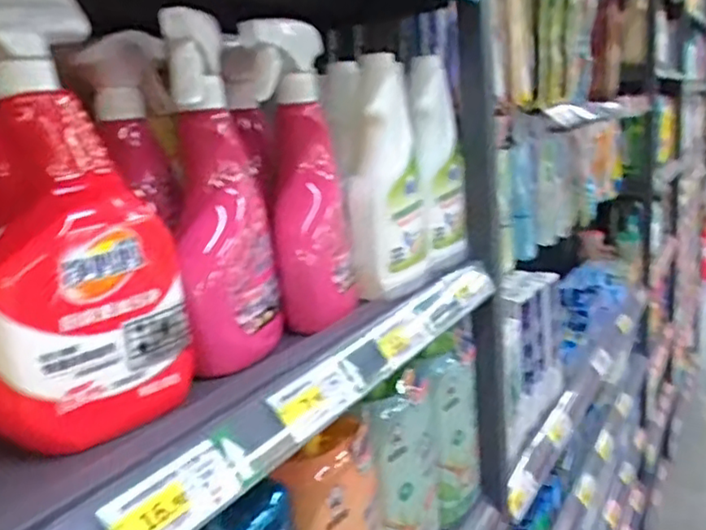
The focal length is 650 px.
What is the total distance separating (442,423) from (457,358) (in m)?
0.07

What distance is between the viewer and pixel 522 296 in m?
1.03

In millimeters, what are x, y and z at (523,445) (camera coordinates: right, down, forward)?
(257, 272, 983)

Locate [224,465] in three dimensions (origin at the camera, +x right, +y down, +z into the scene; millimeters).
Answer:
(-74, 116, 375)

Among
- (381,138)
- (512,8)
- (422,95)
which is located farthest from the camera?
(512,8)

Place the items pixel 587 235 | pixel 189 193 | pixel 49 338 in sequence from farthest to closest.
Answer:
pixel 587 235 > pixel 189 193 > pixel 49 338

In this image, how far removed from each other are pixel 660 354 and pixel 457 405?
2191 millimetres

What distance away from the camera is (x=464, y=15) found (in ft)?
2.38

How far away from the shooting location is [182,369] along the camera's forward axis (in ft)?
1.34

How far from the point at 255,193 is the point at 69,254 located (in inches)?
6.51

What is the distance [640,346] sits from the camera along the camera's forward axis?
2086mm

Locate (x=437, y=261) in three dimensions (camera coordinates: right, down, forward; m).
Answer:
(0.087, -0.004, 0.672)

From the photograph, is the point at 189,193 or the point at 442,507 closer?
the point at 189,193

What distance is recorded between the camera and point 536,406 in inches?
40.91

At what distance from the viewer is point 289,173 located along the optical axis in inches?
21.10

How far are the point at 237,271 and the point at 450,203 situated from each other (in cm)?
31.3

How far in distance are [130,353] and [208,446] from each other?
70mm

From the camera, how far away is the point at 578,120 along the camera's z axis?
3.962 ft

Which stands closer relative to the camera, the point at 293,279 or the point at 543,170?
the point at 293,279

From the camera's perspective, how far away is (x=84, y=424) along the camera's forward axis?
0.36 metres

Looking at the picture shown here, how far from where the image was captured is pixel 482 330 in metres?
0.80

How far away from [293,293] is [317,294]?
0.02 metres
